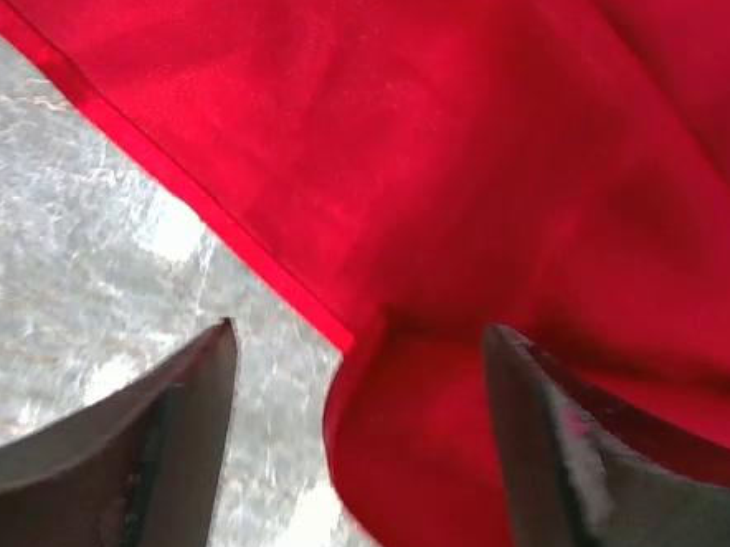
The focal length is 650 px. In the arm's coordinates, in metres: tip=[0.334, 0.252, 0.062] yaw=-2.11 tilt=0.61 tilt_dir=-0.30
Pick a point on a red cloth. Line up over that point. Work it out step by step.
Red cloth: pixel (562, 96)
Where the gripper would land: (385, 279)
Offset right in the image ≈ 0.047 m
Offset up in the image ≈ 0.052 m
Image right, in the arm's axes = (cos(yaw), sin(yaw)) = (cos(-2.11), sin(-2.11)) = (-0.513, -0.858)
Image up, in the arm's axes = (-sin(yaw), cos(yaw)) = (0.858, -0.513)
Move = offset right · image right + offset up · image up = 0.047 · (-0.513, -0.858) + 0.052 · (0.858, -0.513) = (0.021, -0.067) m
Target = tip + move = (0.334, 0.252) + (0.021, -0.067) = (0.355, 0.185) m
Distance to move = √(0.021² + (-0.067)²) = 0.070 m
Lined up to begin with (within 0.02 m)? 0.070 ≥ 0.02, so no
